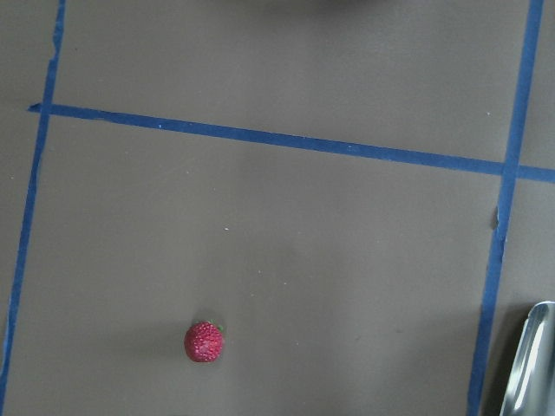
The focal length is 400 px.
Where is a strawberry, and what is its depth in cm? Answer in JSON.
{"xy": [203, 342], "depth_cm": 31.4}
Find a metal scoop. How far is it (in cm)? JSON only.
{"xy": [531, 387], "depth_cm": 28.9}
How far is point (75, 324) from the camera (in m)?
0.358
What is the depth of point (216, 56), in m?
0.344
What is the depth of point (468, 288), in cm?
31.0
